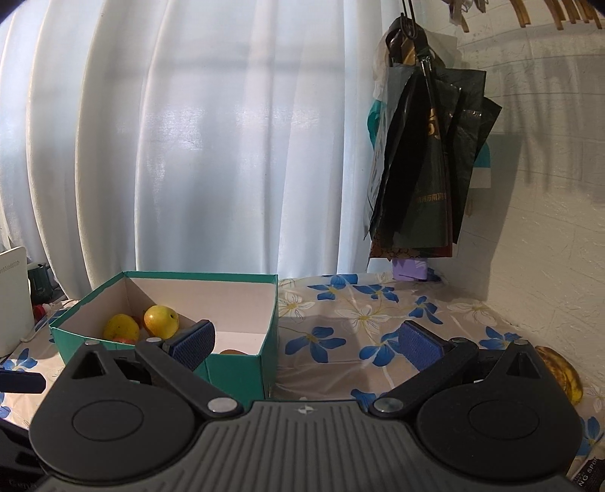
Could you estimate how far the spot at <224, 358> is from the camera in centimetres? A rough figure will do. around 24 cm
Estimate the camera's range to the spot at <489, 355>. Report lengths in centimetres. A rough figure will do. around 7 cm
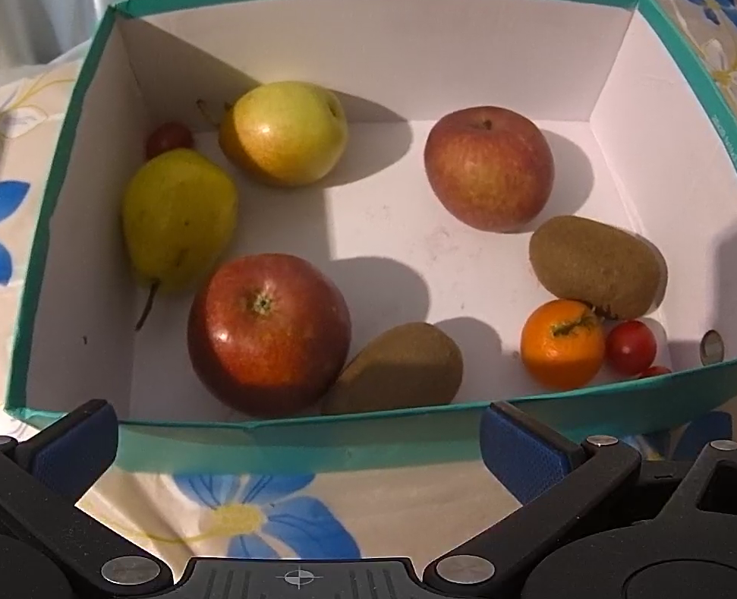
Could you estimate how far the fragile cherry tomato @ <631, 346> is from the camera in centimetres? A rough figure will do. around 26 cm
Estimate the camera's range to the smooth yellow pear @ <178, 219>. Report lengths in centimetres. A rough figure will do. around 24 cm
